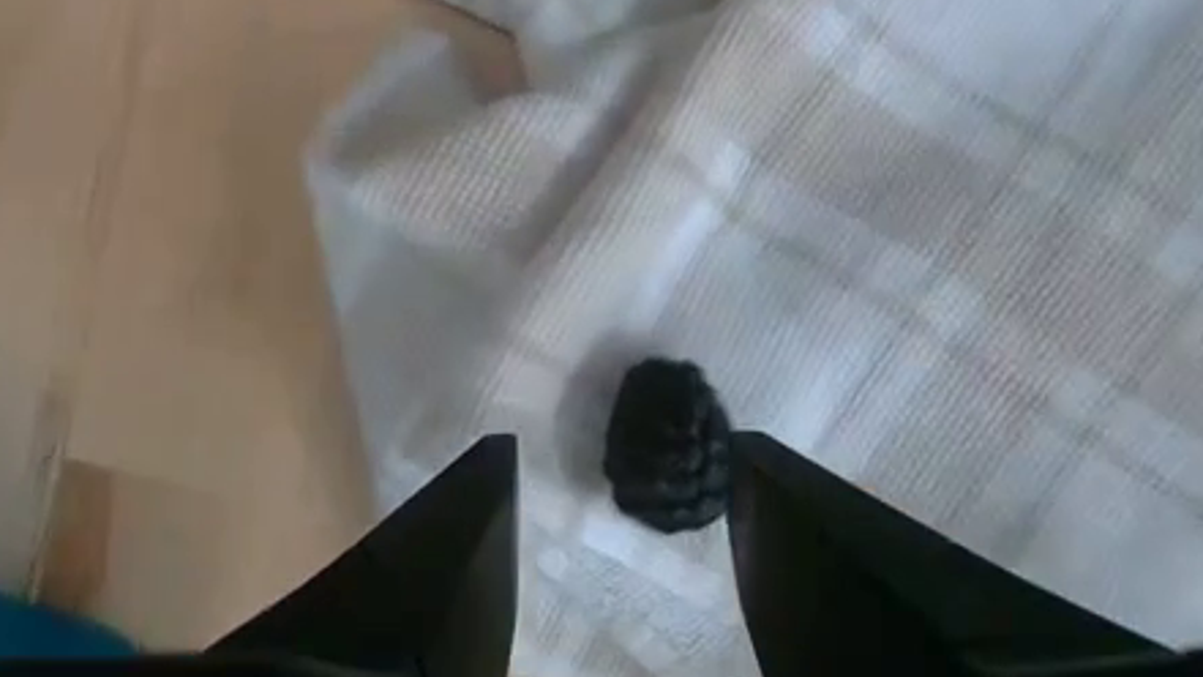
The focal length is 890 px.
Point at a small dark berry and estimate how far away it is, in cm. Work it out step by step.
Position in the image: (666, 440)
Edges: (663, 530), (672, 361)
Apparent size = √((672 - 663)² + (530 - 361)²) = 169 px
Actual size ≈ 2.8 cm
Depth = focal length · actual size / apparent size = 890 · 2.8 / 169 = 14.7 cm
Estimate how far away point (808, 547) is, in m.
0.078
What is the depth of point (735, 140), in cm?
15.3
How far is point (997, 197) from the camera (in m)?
0.154
